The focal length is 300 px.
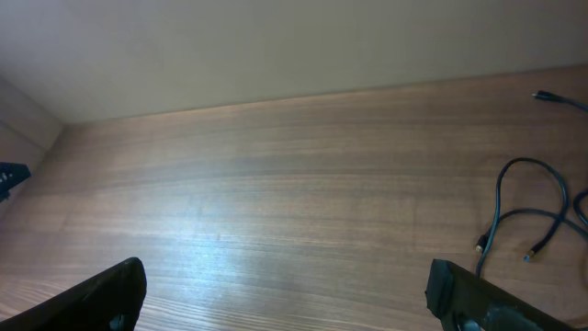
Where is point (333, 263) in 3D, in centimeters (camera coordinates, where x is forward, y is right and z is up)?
(51.9, 7.4, -17.2)

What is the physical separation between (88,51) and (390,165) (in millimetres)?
773

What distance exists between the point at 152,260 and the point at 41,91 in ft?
2.272

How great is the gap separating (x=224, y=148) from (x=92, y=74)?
43.7cm

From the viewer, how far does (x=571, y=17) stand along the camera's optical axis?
20.40 inches

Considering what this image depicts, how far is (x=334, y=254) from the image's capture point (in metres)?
0.527

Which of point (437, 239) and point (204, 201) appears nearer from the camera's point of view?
point (437, 239)

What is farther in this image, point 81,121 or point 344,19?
point 81,121

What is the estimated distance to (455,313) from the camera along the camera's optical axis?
0.273 feet

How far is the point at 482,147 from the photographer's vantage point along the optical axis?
0.553m

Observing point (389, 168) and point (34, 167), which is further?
point (34, 167)

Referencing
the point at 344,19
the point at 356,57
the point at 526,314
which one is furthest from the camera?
the point at 356,57

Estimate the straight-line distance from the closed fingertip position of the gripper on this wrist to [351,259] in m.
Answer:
0.451

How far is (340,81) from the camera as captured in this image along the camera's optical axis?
71.0 cm

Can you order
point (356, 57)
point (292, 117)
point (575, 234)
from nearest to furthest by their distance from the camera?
point (575, 234), point (356, 57), point (292, 117)

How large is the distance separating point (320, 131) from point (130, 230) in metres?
0.498

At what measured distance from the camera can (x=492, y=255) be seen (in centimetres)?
45.6

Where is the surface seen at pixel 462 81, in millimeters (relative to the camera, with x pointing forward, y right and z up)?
(647, 376, 183)

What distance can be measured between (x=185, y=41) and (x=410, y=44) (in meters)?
0.492

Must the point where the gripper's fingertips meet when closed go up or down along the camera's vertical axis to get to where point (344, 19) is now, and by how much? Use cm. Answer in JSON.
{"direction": "up", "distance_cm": 32.0}

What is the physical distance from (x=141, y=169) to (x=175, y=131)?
0.452ft

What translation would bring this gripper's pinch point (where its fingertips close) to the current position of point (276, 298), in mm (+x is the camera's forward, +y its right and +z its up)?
(420, -25, -196)

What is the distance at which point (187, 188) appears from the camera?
0.710 m

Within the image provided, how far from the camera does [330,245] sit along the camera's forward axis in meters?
0.538

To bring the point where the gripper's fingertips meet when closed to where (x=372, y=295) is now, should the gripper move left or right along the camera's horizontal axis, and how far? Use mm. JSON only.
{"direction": "right", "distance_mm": 131}

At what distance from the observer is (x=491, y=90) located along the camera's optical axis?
61.4cm

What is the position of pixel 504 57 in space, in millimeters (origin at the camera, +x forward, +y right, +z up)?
(598, 434, 218)
